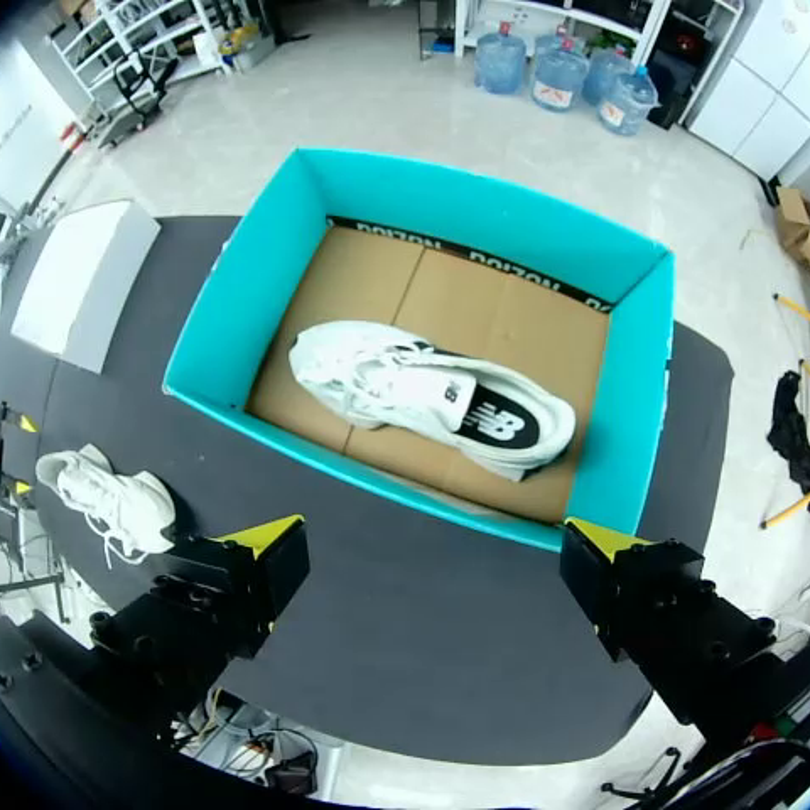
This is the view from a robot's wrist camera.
will need to grip the shoe, how wide is it
Options: 7 cm | 4 cm
Answer: 7 cm
Please tell me the depth of the shoebox as seen from the camera.
Options: 28 cm | 14 cm
Answer: 28 cm
